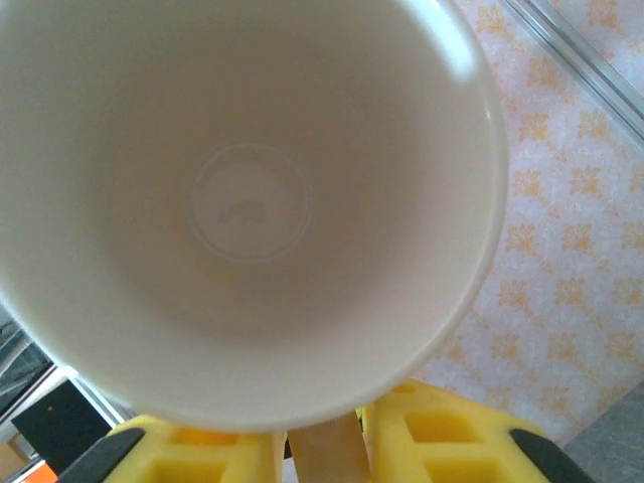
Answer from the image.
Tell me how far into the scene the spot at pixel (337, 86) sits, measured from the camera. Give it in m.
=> approx. 0.105 meters
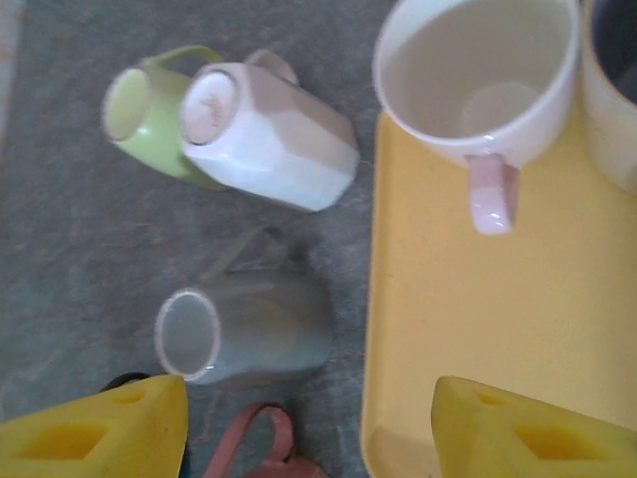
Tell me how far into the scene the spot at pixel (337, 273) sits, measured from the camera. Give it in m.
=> approx. 0.317 meters
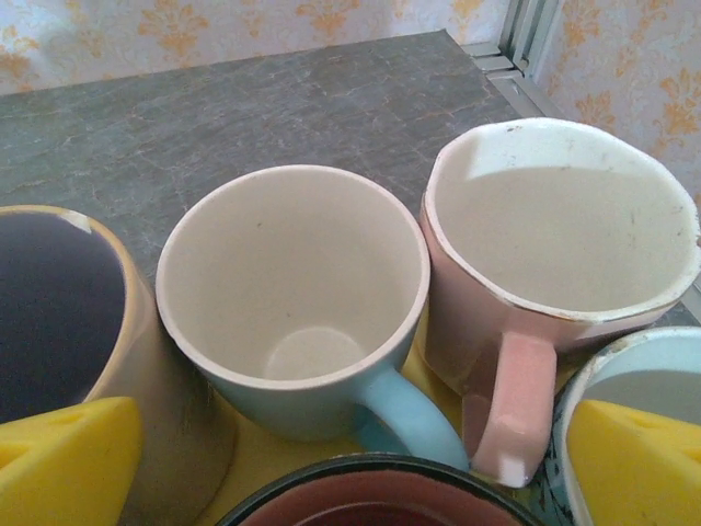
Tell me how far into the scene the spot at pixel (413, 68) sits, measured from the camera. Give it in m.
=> approx. 0.400 meters
